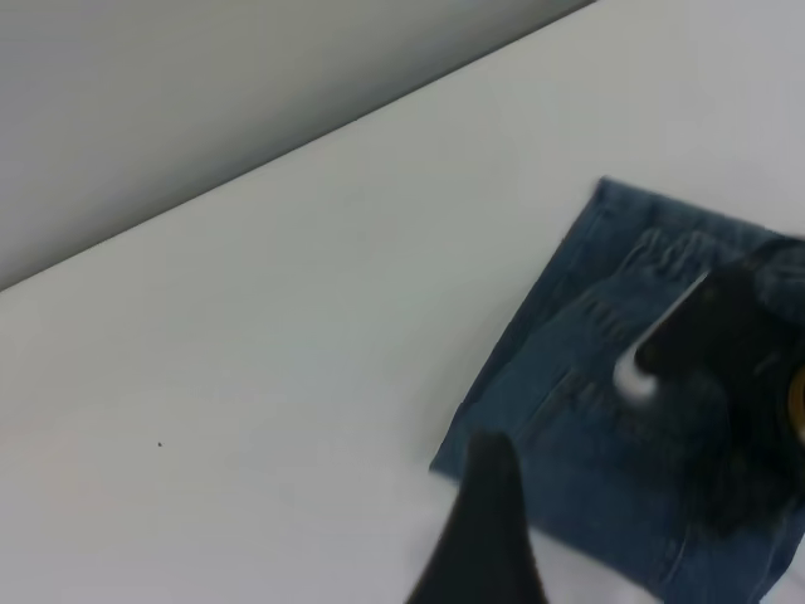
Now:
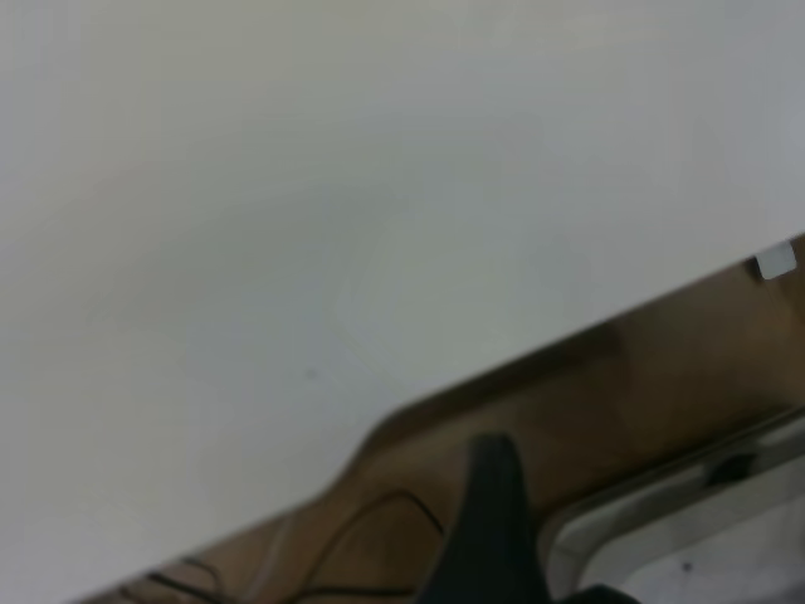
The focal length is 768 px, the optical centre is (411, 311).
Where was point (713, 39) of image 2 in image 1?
out of view
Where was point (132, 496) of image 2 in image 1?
out of view
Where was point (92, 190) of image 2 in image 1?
out of view
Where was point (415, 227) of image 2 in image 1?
out of view
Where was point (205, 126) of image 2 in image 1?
out of view
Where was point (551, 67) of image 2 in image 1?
out of view
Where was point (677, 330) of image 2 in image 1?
out of view
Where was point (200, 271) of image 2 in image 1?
out of view
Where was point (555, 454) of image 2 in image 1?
out of view
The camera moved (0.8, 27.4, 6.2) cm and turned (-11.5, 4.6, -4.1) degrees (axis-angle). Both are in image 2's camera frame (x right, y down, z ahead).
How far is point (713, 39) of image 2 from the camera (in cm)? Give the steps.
In image 1: out of view, so can't triangulate
Depth by eye ≈ 44.3 cm
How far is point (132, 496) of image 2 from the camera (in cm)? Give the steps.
In image 1: out of view, so can't triangulate
Depth by eye ≈ 38.7 cm
